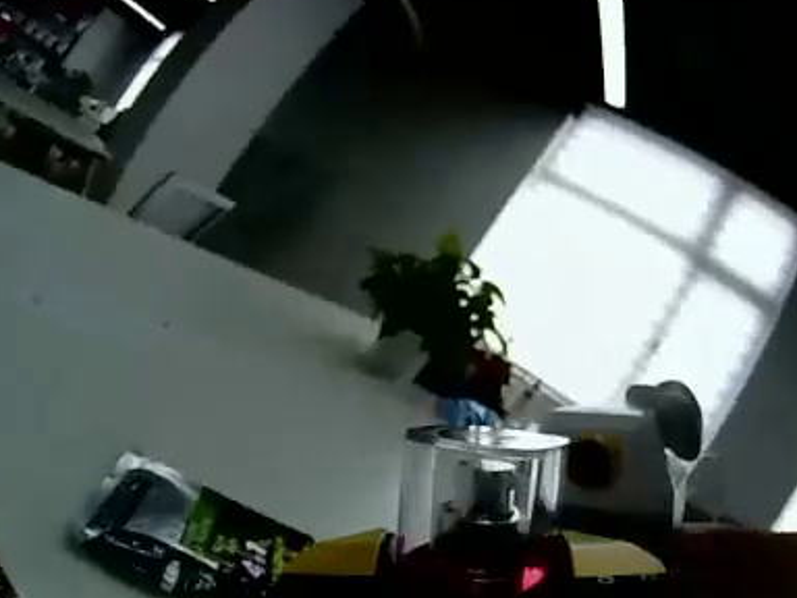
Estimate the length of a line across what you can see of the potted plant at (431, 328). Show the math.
True size ~ 28.7 cm
Opposite edges: (378, 335), (494, 320)
Apparent size = sqrt((494 - 378)**2 + (335 - 320)**2) = 117 px
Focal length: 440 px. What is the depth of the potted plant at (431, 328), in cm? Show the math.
Distance from the camera = focal length * true size / apparent size = 440 * 28.7 / 117 = 107.9 cm
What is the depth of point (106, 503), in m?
0.188
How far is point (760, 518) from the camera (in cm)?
192.6
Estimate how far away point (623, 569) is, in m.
0.083
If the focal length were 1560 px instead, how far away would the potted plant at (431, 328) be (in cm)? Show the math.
Distance from the camera = focal length * true size / apparent size = 1560 * 28.7 / 117 = 382.7 cm
